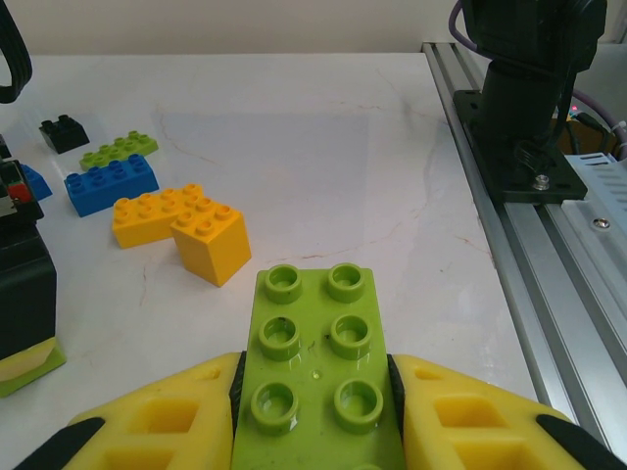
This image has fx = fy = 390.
**Question:** Were both items moved onto the same ray from the camera without changing their distances, which would be the occluded one, the long lime green lego brick at column 316, row 406 or the small green brick at column 138, row 142?
a: the long lime green lego brick
b: the small green brick
**Answer:** b: the small green brick

**Question:** If the small green brick at column 138, row 142 and the long lime green lego brick at column 316, row 406 traded places in a tray, with the small green brick at column 138, row 142 moving to where the long lime green lego brick at column 316, row 406 is, which way in the image would the small green brick at column 138, row 142 move, right or left?
a: right
b: left
**Answer:** a: right

**Question:** Sliding the small green brick at column 138, row 142 toward the long lime green lego brick at column 316, row 406? Push it right or left, as the camera sees it?
a: left
b: right
**Answer:** b: right

**Question:** If this image were a map with north pointing up, which of the long lime green lego brick at column 316, row 406 or the small green brick at column 138, row 142 would lie further north?
a: the long lime green lego brick
b: the small green brick
**Answer:** b: the small green brick

